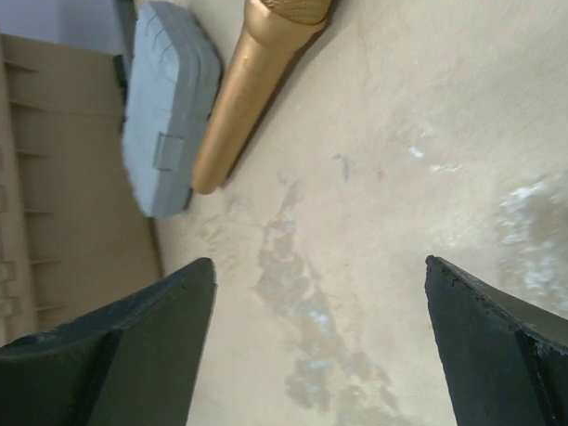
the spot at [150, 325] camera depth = 9.5 centimetres
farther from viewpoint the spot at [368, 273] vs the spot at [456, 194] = The spot at [368, 273]
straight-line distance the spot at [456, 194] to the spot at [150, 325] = 14.2 centimetres
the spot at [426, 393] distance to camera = 20.3 centimetres
